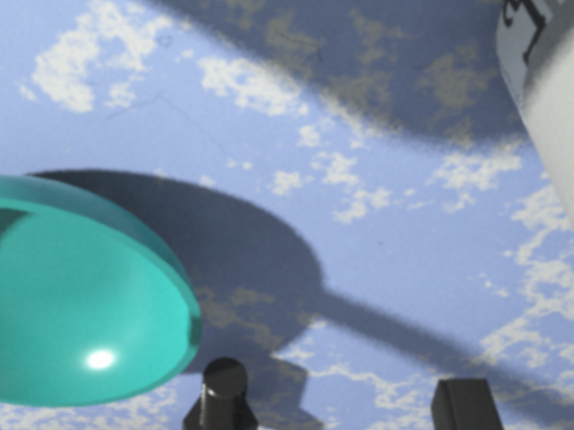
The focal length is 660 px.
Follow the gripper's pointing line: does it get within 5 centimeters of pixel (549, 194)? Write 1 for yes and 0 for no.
0
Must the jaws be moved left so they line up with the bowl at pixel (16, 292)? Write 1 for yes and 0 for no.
1
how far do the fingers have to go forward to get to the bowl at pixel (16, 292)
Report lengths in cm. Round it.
6 centimeters
